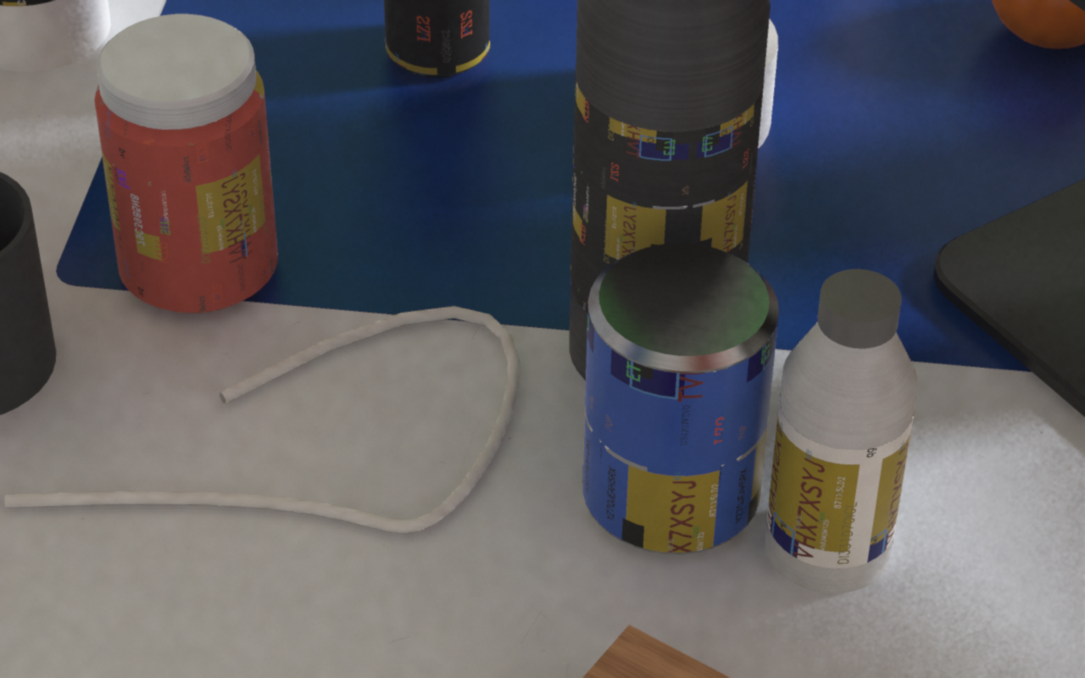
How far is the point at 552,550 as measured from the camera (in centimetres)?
99.1

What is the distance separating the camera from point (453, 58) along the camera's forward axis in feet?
3.99

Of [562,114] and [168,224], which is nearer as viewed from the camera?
[168,224]

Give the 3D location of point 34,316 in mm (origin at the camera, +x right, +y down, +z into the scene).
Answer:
(-216, -10, 1034)

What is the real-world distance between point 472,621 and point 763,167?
31.9 centimetres

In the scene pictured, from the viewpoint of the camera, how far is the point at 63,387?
3.472ft

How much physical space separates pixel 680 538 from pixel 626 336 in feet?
0.33

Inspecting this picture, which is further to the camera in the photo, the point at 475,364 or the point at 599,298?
the point at 475,364

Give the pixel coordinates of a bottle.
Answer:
(842,439)

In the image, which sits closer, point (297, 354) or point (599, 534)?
point (599, 534)

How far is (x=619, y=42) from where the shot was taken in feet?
3.06

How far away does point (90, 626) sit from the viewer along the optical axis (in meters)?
0.96

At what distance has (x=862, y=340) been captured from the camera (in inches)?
35.30

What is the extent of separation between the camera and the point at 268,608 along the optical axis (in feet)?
3.17

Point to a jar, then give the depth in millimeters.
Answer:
(186, 163), 1029 millimeters

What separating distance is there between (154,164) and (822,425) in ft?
1.02

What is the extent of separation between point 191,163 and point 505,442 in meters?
0.18

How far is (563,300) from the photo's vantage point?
1.10m

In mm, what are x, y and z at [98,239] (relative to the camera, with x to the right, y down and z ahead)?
(-207, -46, 1131)
